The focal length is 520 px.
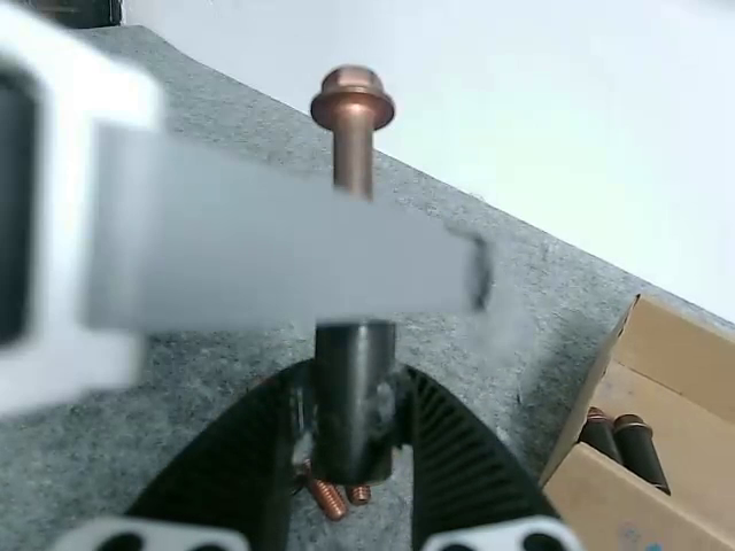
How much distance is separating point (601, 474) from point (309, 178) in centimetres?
33.1

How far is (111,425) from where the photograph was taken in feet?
0.729

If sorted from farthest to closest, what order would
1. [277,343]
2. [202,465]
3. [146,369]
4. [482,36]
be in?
[482,36] → [277,343] → [146,369] → [202,465]

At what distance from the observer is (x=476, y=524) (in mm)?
79

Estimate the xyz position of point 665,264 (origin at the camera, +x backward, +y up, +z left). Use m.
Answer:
(-0.424, 0.009, -0.231)

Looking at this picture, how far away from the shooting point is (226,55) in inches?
23.26

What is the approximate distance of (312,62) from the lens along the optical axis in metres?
0.531

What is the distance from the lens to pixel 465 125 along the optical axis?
18.49 inches

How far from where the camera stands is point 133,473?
0.207 m

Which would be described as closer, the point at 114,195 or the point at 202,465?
the point at 114,195

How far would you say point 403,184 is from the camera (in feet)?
1.574

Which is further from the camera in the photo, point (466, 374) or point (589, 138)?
point (589, 138)

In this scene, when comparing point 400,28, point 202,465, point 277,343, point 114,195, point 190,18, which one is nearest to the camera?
point 114,195

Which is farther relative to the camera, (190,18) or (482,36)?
(190,18)

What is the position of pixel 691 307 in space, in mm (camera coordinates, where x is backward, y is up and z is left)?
(-418, -25, -249)

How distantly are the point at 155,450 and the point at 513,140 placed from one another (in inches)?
14.47

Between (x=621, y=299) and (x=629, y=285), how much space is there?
2.7cm

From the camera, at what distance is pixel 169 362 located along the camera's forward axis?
0.838 feet

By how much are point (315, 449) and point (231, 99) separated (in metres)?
0.518

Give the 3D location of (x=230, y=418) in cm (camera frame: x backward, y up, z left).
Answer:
(-10.2, -2.8, 3.0)

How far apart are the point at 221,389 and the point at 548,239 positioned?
12.47 inches

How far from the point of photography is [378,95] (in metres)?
0.111

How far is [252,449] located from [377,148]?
464 mm
